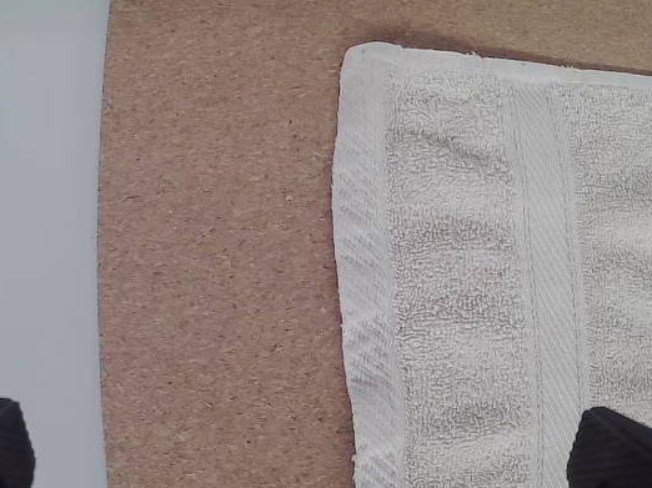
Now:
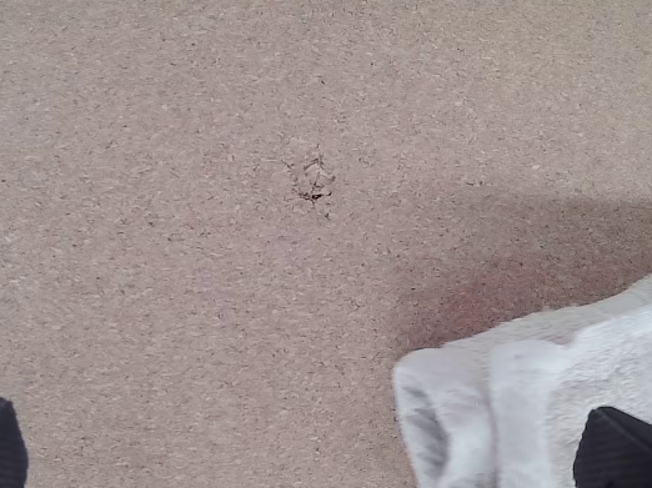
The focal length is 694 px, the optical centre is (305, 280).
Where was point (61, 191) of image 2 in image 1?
[231, 392]
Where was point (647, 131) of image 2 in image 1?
out of view
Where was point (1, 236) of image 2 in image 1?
[174, 434]
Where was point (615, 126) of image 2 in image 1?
out of view
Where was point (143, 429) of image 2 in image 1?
out of view
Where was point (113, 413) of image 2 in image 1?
out of view
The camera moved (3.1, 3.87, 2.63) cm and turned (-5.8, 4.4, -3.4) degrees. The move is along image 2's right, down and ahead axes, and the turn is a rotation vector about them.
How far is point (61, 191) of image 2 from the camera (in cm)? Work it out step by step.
Match in image 1: (231, 392)
Lens distortion: too large to triangulate
Estimated depth ≈ 19.5 cm
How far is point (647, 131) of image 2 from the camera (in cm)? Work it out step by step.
Match in image 1: out of view, so can't triangulate
Estimated depth ≈ 22.0 cm
